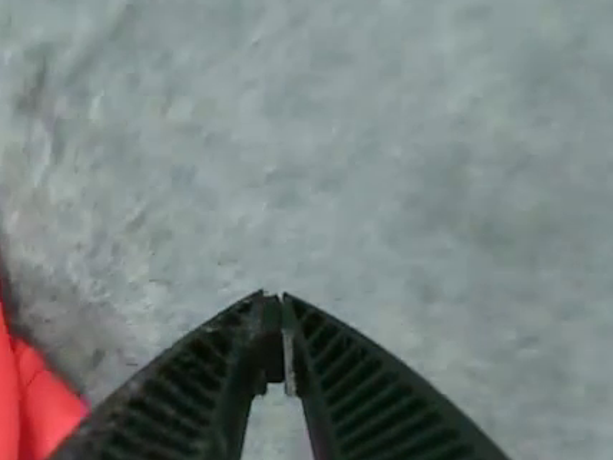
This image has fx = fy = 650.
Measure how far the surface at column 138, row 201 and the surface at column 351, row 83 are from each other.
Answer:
0.086 m.
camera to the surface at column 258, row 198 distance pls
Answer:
0.229 m.
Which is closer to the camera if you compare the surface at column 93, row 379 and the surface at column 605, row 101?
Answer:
The surface at column 93, row 379.
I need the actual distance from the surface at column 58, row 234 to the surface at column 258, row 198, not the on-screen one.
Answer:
0.066 m.
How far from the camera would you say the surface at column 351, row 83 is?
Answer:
0.235 m.
